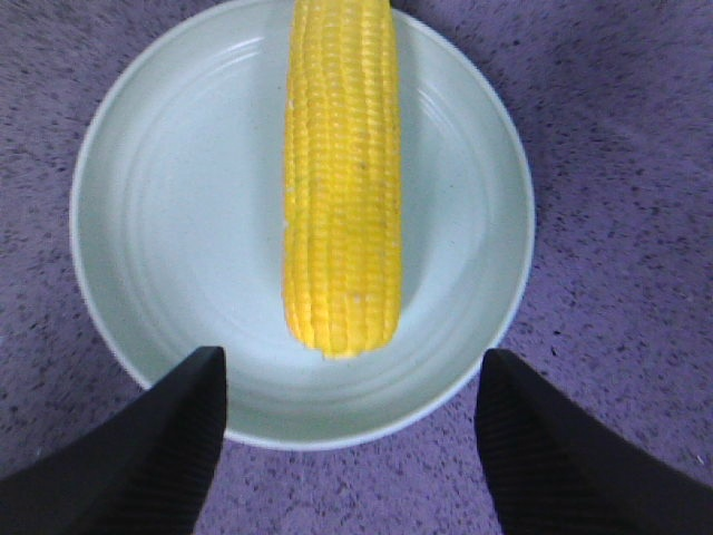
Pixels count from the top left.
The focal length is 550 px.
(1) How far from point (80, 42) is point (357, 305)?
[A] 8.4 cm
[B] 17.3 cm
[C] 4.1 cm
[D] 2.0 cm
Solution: [B]
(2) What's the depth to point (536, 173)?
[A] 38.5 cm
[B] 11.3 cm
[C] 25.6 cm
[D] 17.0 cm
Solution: [C]
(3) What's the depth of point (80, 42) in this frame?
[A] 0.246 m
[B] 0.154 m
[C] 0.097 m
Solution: [A]
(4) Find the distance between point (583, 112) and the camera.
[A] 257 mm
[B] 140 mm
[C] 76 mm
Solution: [A]
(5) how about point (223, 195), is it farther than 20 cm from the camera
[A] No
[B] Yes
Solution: [B]
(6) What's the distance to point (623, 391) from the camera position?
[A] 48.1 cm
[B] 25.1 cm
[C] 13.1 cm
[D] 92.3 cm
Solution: [B]
